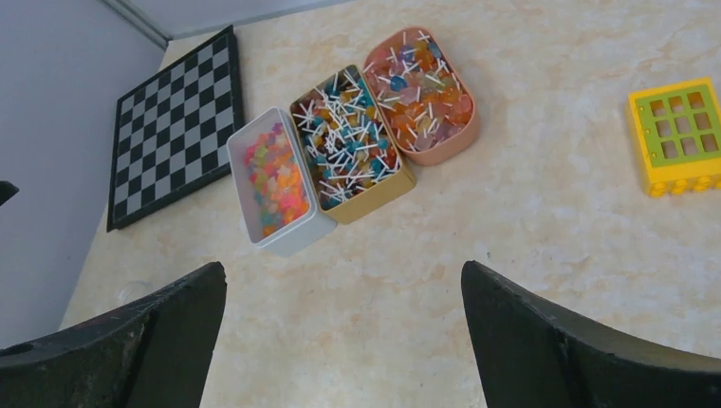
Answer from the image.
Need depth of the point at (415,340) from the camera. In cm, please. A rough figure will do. 44 centimetres
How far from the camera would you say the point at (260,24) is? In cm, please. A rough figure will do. 77 centimetres
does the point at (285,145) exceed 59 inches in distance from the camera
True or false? False
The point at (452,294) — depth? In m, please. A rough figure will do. 0.44 metres
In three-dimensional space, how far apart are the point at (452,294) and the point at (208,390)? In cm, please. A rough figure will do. 35 centimetres
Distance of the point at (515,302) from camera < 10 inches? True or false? True
